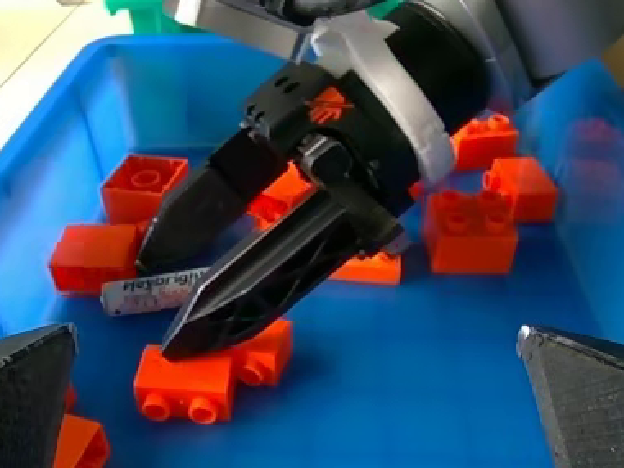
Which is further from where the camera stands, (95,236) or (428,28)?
(95,236)

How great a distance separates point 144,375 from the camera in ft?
0.644

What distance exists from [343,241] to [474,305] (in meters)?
0.080

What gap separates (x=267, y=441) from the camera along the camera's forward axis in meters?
0.197

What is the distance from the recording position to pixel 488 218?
0.259 metres

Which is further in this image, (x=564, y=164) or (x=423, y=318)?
(x=564, y=164)

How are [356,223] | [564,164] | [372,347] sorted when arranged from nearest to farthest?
1. [356,223]
2. [372,347]
3. [564,164]

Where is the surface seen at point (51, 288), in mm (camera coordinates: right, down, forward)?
(-100, 21, 239)

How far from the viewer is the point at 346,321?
0.238m

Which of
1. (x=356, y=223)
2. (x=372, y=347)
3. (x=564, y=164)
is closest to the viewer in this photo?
(x=356, y=223)

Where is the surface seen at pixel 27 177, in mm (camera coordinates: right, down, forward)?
(-105, -21, 231)

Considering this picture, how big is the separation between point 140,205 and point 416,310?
0.121 metres

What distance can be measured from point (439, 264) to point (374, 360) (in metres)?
0.056

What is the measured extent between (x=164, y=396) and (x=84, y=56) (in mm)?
186

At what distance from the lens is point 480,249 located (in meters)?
0.257

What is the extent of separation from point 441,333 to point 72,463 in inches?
5.27

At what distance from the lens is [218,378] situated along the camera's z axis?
0.196 metres

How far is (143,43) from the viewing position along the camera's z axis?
32.5 centimetres

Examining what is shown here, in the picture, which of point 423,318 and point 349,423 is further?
point 423,318

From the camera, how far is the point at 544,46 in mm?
213

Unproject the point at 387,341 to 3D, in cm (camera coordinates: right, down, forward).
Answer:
(2.7, 3.9, 23.1)

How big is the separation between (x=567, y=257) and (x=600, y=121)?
54 mm

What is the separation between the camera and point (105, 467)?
186 millimetres
